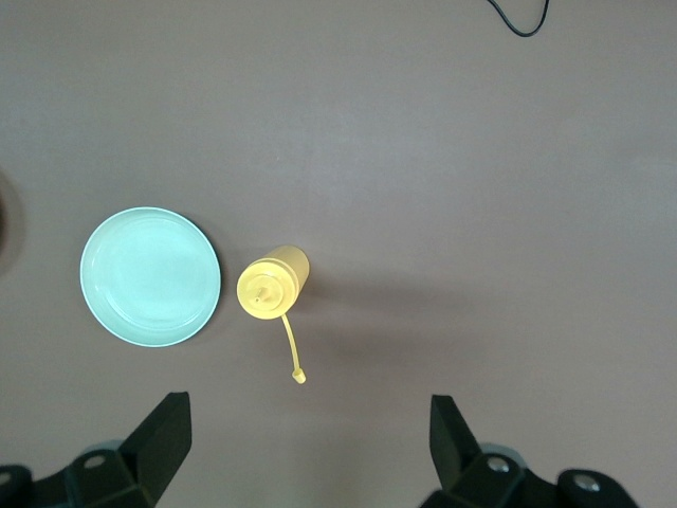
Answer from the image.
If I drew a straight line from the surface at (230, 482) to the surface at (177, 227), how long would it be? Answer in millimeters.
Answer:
It comes to 399 millimeters.
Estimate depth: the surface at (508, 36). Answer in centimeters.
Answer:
Estimated at 55.1 centimeters.
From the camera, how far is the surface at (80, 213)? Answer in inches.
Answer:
Estimated at 23.0 inches.
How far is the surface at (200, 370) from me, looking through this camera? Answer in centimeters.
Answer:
Close to 60.9 centimeters.
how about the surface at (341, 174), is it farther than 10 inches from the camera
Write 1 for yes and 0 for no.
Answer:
1
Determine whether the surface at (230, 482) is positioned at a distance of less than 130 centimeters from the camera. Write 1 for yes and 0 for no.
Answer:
1
